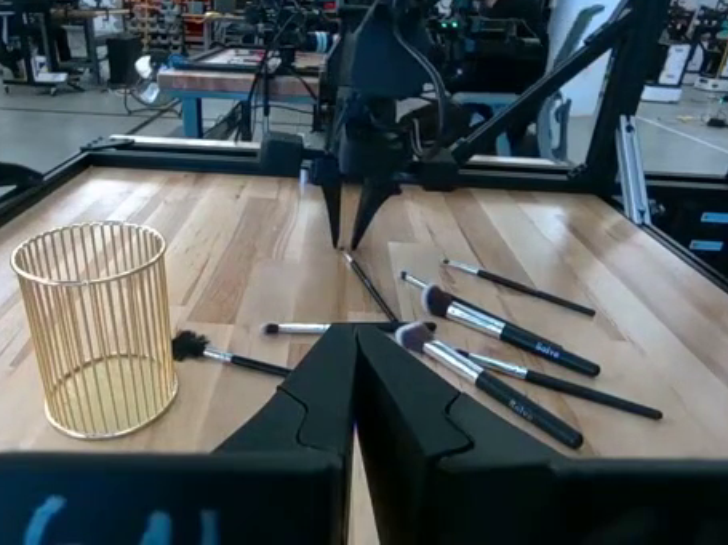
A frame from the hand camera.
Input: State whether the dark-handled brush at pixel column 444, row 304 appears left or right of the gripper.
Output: right
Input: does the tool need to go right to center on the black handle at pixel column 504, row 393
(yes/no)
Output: yes
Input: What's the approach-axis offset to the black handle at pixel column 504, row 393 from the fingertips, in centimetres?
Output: 18.5 cm
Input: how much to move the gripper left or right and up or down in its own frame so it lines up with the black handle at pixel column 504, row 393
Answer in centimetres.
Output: right 11.0 cm, then down 13.5 cm
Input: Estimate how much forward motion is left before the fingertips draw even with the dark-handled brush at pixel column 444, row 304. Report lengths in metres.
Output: 0.285 m
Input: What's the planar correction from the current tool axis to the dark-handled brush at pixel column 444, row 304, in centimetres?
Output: right 9.3 cm, then down 11.8 cm
